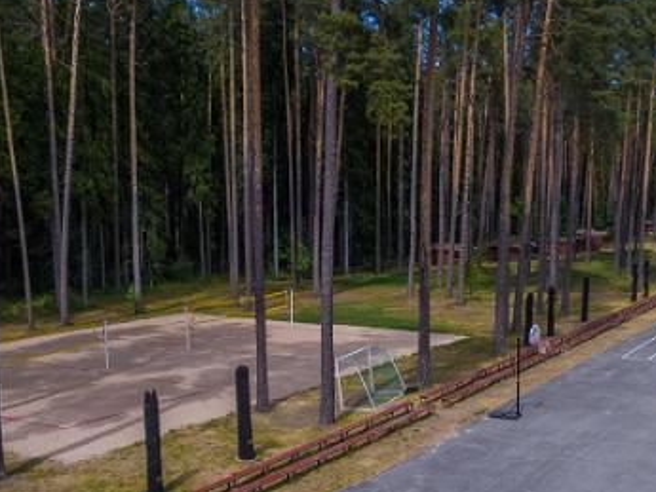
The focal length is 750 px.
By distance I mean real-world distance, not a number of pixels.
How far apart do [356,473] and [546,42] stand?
13728mm

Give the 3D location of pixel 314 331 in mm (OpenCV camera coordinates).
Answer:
(-425, 2944, 25722)

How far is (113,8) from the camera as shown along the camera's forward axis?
95.7 feet

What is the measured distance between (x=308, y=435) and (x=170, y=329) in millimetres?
13975

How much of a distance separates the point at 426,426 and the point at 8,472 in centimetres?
714

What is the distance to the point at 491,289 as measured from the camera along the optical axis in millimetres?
36535

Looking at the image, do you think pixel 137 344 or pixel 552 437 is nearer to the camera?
pixel 552 437

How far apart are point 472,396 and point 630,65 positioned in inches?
887

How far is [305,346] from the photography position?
2269cm

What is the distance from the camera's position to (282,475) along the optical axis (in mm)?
11306

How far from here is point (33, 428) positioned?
48.2ft

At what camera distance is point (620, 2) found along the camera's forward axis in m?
23.2

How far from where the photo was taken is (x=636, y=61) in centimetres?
3310

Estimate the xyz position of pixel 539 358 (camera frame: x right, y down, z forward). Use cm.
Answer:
(576, 306, 1986)

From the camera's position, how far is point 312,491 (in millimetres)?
10940

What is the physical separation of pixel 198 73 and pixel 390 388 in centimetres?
2856

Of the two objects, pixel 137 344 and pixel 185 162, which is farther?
pixel 185 162

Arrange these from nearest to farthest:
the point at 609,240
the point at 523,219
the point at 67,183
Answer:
1. the point at 523,219
2. the point at 67,183
3. the point at 609,240

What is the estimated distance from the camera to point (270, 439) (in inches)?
527

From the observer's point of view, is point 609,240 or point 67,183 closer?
point 67,183

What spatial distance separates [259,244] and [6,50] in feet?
63.9

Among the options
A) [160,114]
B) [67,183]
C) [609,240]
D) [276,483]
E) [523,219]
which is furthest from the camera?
[609,240]

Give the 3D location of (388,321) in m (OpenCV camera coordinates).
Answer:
(2.26, 2.80, 27.35)
